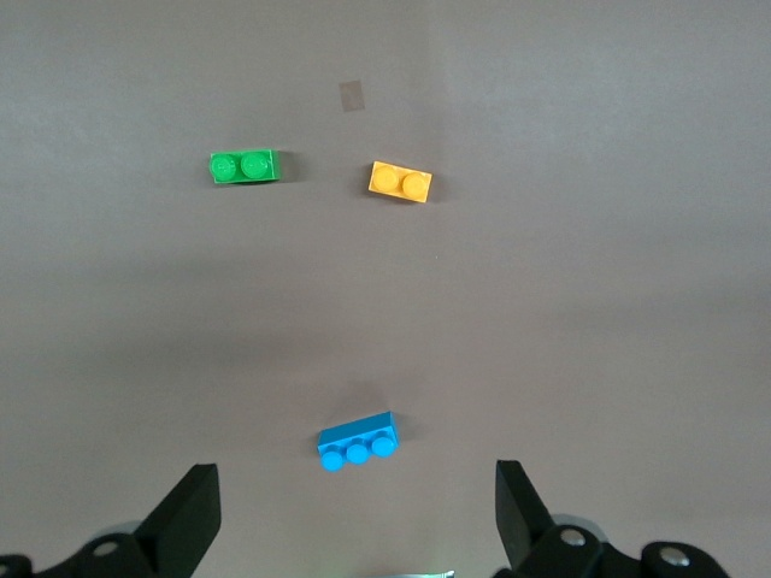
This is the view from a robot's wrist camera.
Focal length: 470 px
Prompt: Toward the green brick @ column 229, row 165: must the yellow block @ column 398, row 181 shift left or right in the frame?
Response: left

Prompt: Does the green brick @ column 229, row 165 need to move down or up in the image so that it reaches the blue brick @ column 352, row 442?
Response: down

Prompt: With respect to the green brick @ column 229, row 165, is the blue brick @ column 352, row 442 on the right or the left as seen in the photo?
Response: right

